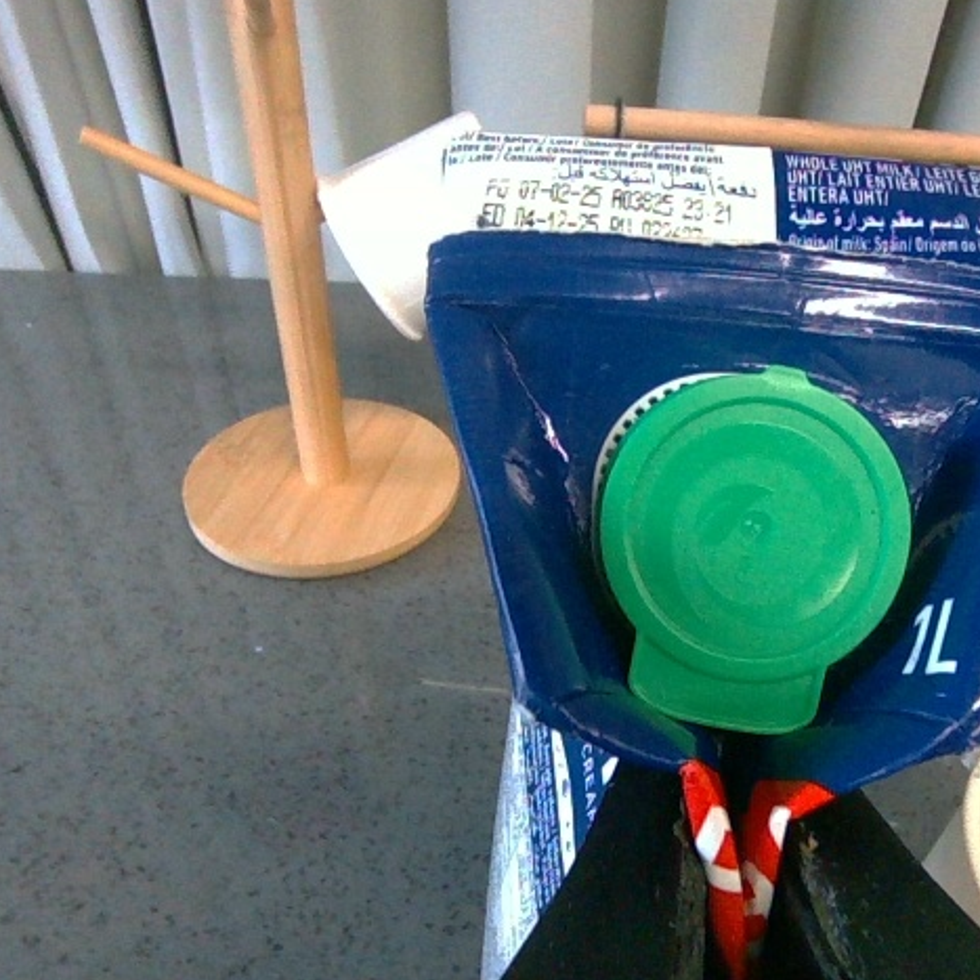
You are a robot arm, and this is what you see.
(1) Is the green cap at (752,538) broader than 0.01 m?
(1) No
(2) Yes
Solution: (2)
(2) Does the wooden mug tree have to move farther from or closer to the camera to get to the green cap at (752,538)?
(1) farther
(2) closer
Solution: (2)
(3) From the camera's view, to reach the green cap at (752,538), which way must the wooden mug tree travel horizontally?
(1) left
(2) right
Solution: (2)
